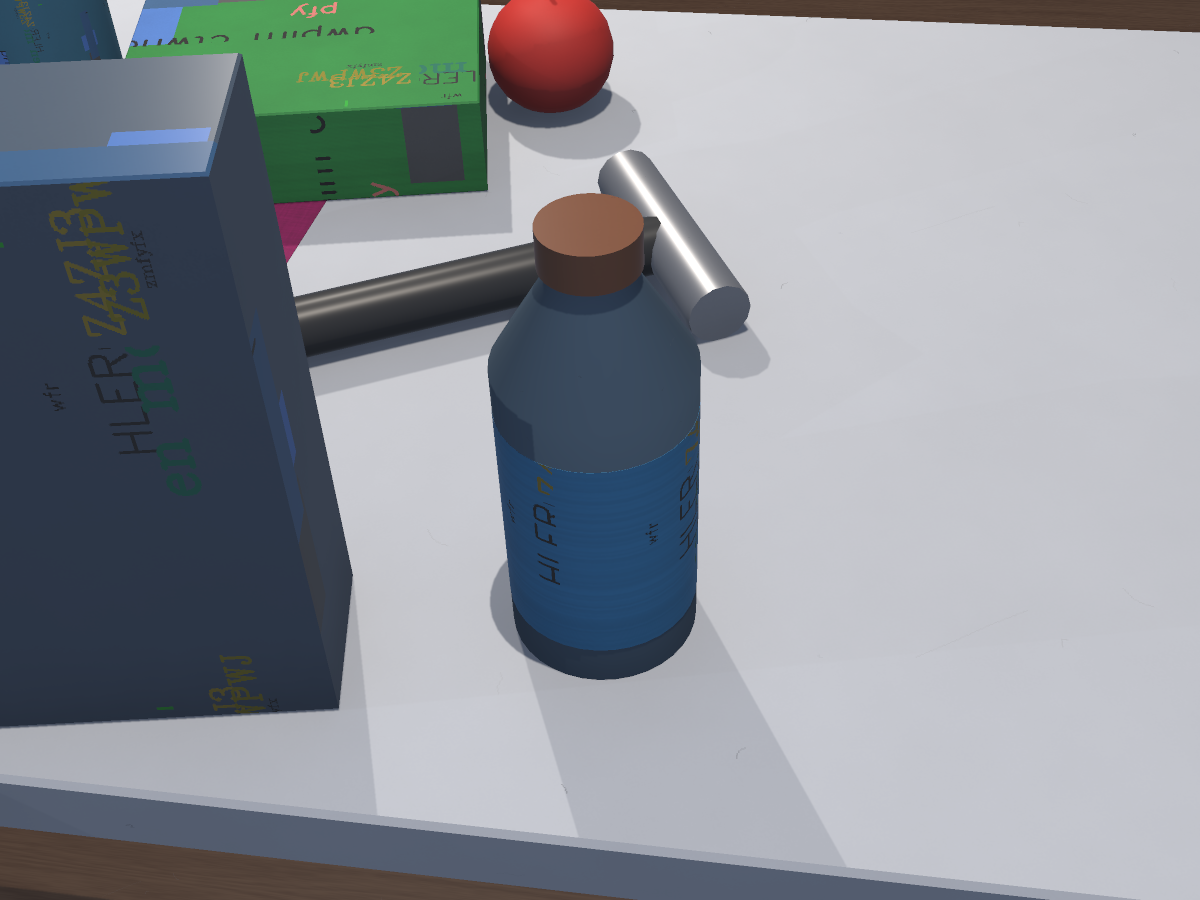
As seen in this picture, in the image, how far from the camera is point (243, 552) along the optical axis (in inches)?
16.82

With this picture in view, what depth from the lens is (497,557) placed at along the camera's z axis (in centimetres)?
52.6

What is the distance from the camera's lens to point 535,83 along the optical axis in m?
0.715

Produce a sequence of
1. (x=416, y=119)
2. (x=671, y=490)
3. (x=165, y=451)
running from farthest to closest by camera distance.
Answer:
(x=416, y=119) > (x=671, y=490) > (x=165, y=451)

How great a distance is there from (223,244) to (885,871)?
0.832 feet

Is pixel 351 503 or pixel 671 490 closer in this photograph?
pixel 671 490

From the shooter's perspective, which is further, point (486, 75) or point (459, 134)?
point (486, 75)

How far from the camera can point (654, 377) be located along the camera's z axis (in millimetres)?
413

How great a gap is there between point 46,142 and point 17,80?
0.034m

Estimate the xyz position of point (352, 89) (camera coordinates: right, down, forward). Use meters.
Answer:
(-0.112, -0.163, 0.676)

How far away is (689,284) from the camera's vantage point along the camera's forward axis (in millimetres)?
601

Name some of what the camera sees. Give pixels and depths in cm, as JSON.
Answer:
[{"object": "bottle", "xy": [597, 449], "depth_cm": 41.5}]

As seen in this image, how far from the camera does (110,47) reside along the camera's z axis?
0.698 meters

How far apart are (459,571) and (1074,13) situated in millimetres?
1981

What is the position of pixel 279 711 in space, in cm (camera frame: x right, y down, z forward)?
(-10.3, 8.4, 47.8)

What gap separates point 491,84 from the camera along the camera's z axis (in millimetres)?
771

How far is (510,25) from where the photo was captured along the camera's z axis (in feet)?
2.337

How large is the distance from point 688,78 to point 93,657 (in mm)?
451
